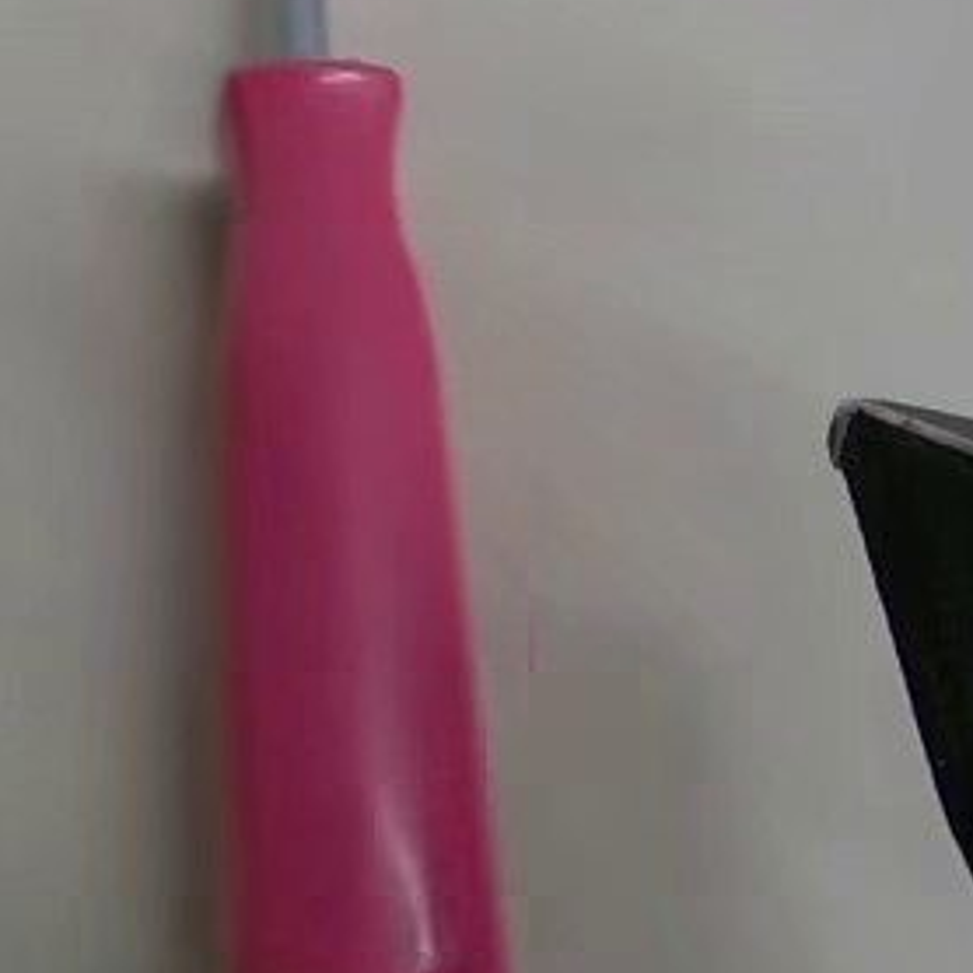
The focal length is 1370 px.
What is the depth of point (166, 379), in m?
0.12
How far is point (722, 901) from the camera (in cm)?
9.8
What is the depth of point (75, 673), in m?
0.11
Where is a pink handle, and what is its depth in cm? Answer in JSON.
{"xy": [362, 897], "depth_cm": 9.2}
